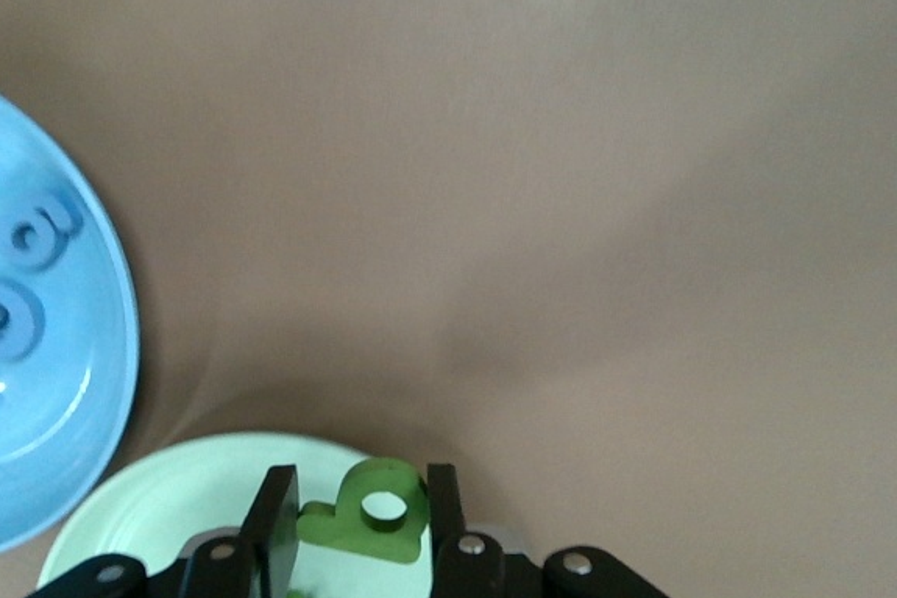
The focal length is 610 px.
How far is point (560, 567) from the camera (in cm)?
10.7
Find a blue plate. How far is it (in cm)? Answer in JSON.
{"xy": [17, 322], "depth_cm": 23.9}
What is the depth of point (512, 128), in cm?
22.7
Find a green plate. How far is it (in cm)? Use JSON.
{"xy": [191, 489], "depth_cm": 25.3}
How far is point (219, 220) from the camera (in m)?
0.241
